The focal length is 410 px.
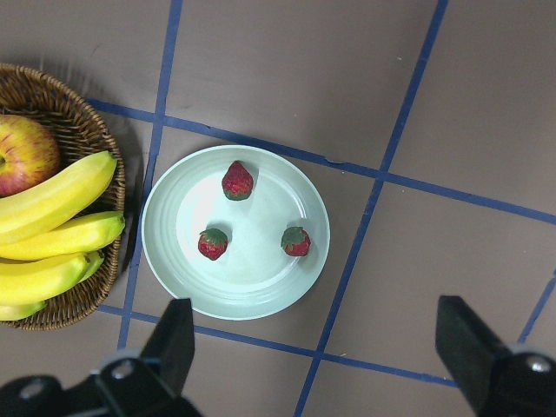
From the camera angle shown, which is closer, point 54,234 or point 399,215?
point 54,234

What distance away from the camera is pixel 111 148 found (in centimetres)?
38.1

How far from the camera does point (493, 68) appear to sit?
39.8 cm

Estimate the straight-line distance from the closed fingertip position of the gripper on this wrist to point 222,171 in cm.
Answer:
28.1

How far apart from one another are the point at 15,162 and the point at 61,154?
6.4 cm

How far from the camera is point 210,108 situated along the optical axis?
40.9 cm

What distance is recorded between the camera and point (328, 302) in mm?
481

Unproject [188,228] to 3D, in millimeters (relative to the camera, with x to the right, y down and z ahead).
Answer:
(-104, 23, 441)

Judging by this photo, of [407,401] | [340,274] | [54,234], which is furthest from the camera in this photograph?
[407,401]

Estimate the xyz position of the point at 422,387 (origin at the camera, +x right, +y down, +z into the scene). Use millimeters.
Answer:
(177, 231, 521)

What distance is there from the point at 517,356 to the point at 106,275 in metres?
0.412

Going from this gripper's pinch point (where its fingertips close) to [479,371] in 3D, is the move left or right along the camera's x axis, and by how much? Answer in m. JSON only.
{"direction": "right", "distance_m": 0.042}

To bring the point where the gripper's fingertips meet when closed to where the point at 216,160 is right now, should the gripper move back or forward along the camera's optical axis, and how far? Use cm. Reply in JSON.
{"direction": "forward", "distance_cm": 24.9}

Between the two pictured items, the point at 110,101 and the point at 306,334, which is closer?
the point at 110,101

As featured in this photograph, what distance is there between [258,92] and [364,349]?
33.1 cm

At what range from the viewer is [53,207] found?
1.173 feet

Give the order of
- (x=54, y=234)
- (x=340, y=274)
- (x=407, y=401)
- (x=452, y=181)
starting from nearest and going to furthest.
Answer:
(x=54, y=234), (x=452, y=181), (x=340, y=274), (x=407, y=401)

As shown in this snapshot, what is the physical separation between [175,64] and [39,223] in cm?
19.3

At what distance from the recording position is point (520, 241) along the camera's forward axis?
18.03 inches

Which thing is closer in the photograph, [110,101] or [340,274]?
[110,101]

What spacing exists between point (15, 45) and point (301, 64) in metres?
0.276

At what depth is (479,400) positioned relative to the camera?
11.1 cm

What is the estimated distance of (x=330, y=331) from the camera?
0.493 metres

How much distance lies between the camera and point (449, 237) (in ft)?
1.494

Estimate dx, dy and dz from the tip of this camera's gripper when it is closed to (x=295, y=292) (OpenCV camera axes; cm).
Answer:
(0.1, 5.6, 29.2)

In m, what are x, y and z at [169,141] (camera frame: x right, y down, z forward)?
(-0.119, -0.068, 0.419)

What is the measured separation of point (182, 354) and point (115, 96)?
13.61 inches
